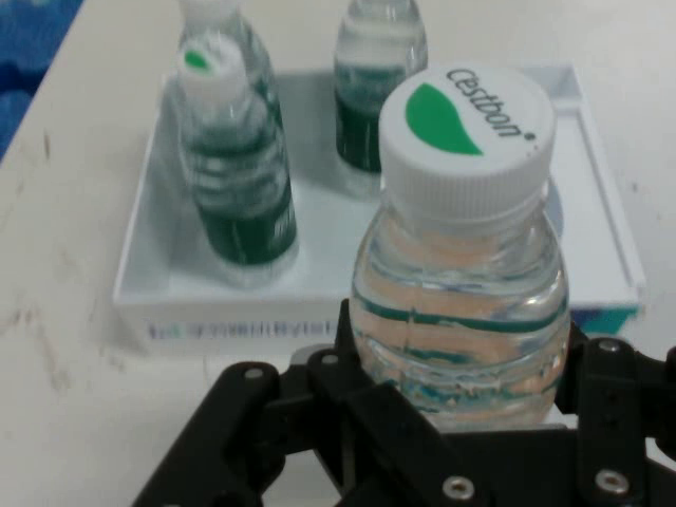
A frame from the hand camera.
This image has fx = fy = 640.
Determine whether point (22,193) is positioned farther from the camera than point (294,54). nope
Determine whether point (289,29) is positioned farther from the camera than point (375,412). yep
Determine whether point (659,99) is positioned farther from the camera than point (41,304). yep
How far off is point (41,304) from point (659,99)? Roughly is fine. 478mm
